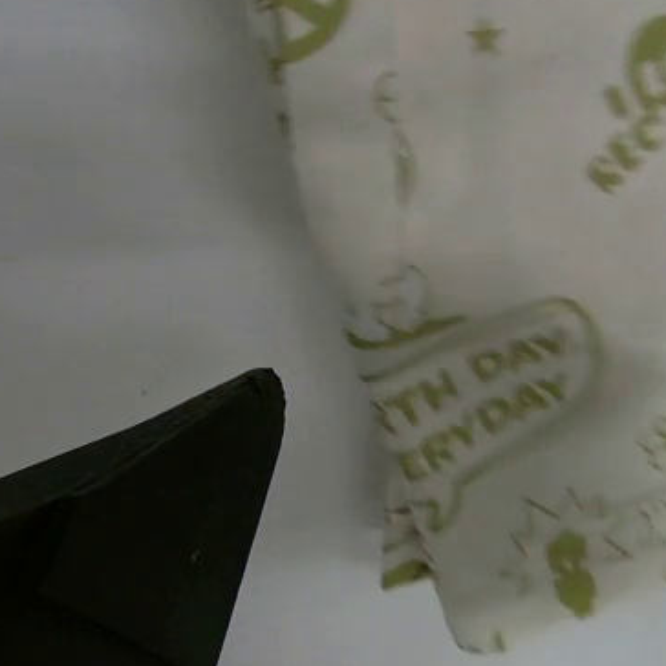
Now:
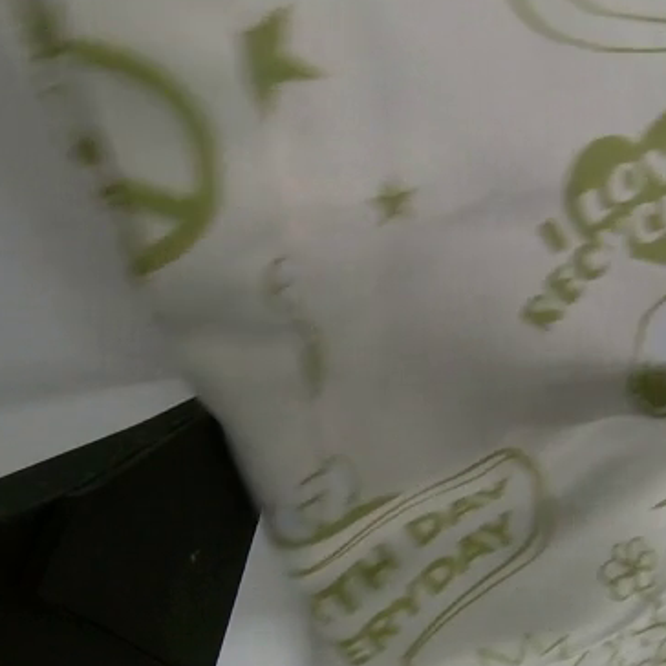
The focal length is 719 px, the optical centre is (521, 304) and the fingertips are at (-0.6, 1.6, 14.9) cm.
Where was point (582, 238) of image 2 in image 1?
[642, 109]
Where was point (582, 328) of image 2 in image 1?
[639, 195]
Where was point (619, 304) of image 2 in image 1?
out of view
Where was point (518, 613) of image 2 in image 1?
[564, 470]
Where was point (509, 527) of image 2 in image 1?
[563, 387]
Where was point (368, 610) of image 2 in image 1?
[427, 429]
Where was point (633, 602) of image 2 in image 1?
out of view
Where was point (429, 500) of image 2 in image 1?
[491, 334]
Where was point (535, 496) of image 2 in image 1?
[587, 352]
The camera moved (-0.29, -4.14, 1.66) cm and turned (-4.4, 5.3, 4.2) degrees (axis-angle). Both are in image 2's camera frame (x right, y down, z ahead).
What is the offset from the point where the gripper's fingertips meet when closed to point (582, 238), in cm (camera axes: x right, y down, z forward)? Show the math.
Match in image 1: (642, 109)
Lens distortion: small
With the camera's turn undone = (642, 109) rotated by (4.4, -5.3, -4.2) degrees = (560, 45)
Shift in y = 45 - 238 = -193 px
Pixels from centre = 45 - 304 = -259 px
Depth = (focal length * move down - pixels from centre * move ahead) / shift = (719 * (-4.14) - (-259) * 1.66) / (-193) = (-2976.66 - (-429.94)) / (-193) = -2546.72 / (-193) = 13.2 cm
Right of the camera = (x - centre x) * depth / focal length = (582 - 521) * 13.2 / 719 = 1.1 cm
Down from the camera = (y - centre y) * depth / focal length = (238 - 304) * 13.2 / 719 = -1.2 cm
Offset = (right, down, depth) - fingertips = (1.1, -1.2, 13.2) - (-0.6, 1.6, 14.9) = (1.7, -2.8, -1.7) cm
Is that point where the fingertips would close? no
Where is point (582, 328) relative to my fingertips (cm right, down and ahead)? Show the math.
Match in image 1: (639, 195)
Lens distortion: small
With the camera's turn undone = (639, 195) rotated by (4.4, -5.3, -4.2) degrees = (562, 133)
Shift in y = 133 - 328 = -195 px
Pixels from centre = 133 - 304 = -171 px
Depth = (focal length * move down - pixels from centre * move ahead) / shift = (719 * (-4.14) - (-171) * 1.66) / (-195) = (-2976.66 - (-283.86)) / (-195) = -2692.8 / (-195) = 13.8 cm
Right of the camera = (x - centre x) * depth / focal length = (582 - 521) * 13.8 / 719 = 1.2 cm
Down from the camera = (y - centre y) * depth / focal length = (328 - 304) * 13.8 / 719 = 0.5 cm
Offset = (right, down, depth) - fingertips = (1.2, 0.5, 13.8) - (-0.6, 1.6, 14.9) = (1.8, -1.1, -1.1) cm
Is that point where the fingertips would close? maybe
